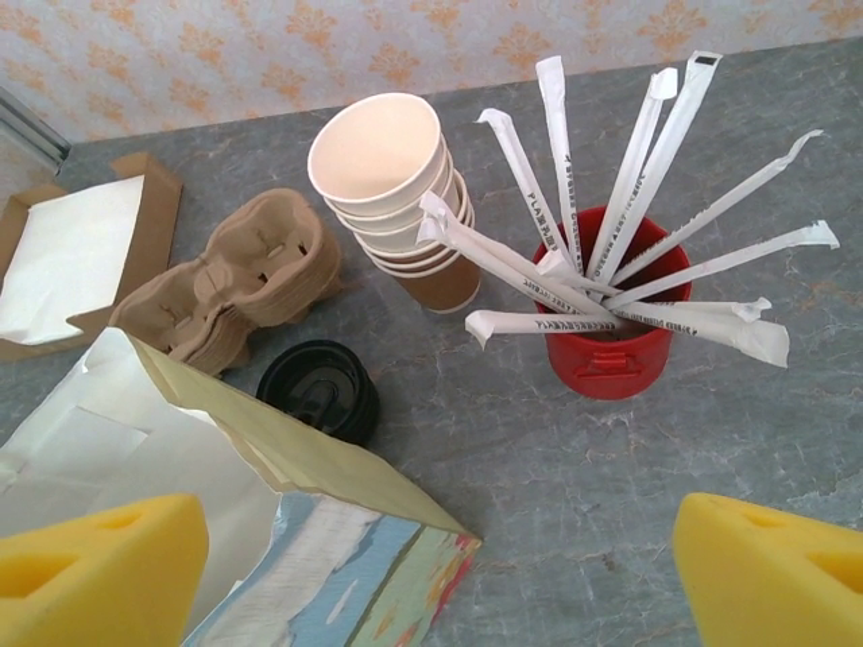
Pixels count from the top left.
Going left to right through the image, is the black lid the first of the red cup and the black lid you would count?

yes

Which way in the image would the red cup need to slide to cover the black lid, right or left?

left

